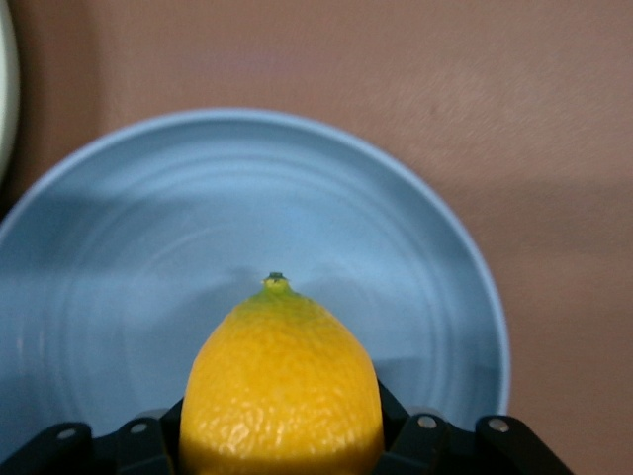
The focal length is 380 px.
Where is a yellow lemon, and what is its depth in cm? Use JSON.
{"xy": [282, 382], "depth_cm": 9.4}
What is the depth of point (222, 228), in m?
0.146
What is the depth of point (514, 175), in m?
0.153
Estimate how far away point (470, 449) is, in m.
0.098
